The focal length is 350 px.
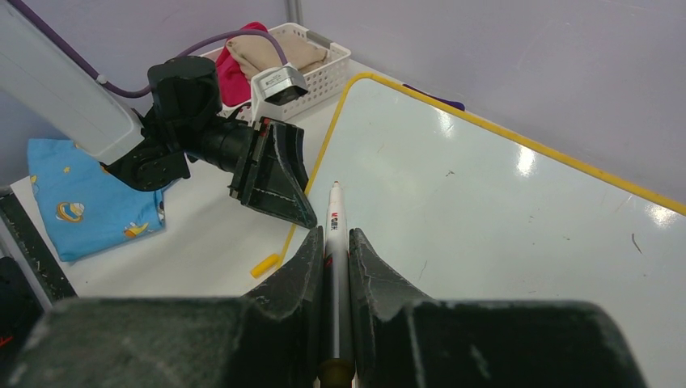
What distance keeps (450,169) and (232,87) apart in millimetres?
498

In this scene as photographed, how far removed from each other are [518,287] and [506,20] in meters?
0.495

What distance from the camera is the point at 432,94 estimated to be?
2.494 feet

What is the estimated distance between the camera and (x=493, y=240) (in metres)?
0.277

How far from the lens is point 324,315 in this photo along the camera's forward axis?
3.79 inches

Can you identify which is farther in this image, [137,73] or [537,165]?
[137,73]

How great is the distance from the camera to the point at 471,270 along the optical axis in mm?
289

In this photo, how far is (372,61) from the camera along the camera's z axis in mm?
820

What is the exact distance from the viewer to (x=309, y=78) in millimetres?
660

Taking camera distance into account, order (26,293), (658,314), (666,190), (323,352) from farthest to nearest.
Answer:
(666,190)
(26,293)
(658,314)
(323,352)

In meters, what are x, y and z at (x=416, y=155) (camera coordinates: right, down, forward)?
(0.067, -0.035, 0.313)

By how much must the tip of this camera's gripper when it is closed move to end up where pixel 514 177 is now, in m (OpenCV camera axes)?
(0.134, -0.030, 0.117)

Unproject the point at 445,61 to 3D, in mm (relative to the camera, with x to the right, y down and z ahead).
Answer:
(208, -266, 694)

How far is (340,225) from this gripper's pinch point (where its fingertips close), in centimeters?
0.9

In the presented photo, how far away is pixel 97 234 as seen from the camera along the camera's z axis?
1.634ft

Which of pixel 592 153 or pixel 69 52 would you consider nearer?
pixel 69 52

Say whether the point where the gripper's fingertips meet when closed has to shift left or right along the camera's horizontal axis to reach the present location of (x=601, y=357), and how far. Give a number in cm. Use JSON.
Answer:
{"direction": "right", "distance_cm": 2.5}

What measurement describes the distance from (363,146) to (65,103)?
0.267 meters

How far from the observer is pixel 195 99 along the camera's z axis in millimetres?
364

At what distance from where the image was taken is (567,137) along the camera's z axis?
61.4 centimetres

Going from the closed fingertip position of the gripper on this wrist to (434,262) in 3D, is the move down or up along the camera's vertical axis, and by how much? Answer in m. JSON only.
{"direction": "down", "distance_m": 0.042}

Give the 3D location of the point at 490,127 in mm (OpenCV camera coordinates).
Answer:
(118, -54, 276)

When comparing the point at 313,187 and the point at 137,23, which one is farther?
the point at 137,23

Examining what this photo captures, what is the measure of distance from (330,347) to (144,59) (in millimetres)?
778

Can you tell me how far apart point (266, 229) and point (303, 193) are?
16.5 cm

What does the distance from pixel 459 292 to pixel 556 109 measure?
0.471 meters

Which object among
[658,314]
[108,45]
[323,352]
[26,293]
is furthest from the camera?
[108,45]
